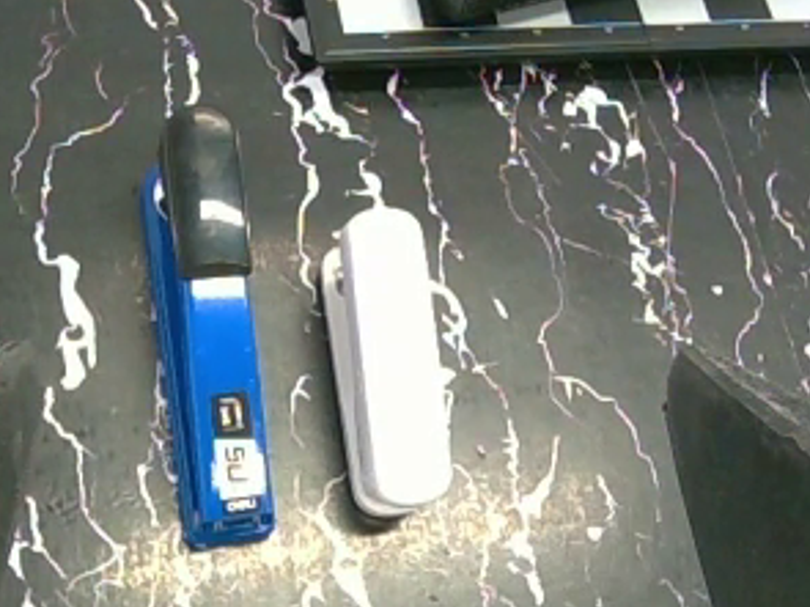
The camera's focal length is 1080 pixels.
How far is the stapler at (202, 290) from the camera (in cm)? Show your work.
Real size ≈ 15.2 cm
Endpoints: (183, 111), (229, 546)
Size in the image = √((229 - 183)² + (546 - 111)²) = 437 px
Distance = focal length · real size / size in the image = 1080 · 15.2 / 437 = 37.6 cm
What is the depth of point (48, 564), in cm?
36.3
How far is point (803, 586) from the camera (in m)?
0.104
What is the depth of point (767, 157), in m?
0.506
